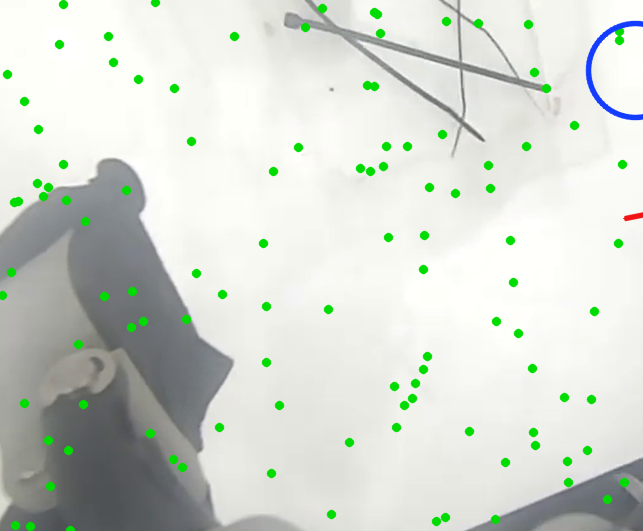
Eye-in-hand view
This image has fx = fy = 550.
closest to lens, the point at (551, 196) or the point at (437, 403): The point at (551, 196)
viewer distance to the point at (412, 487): 0.289 m
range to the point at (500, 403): 0.265 m
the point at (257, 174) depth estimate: 0.209 m
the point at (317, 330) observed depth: 0.243 m
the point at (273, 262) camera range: 0.227 m
